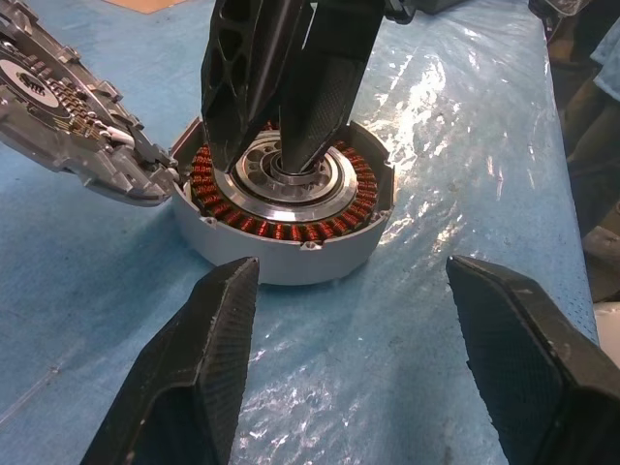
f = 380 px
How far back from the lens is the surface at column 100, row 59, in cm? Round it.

about 26 centimeters

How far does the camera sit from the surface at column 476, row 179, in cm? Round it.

about 23 centimeters

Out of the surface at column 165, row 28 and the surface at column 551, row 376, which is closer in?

the surface at column 551, row 376

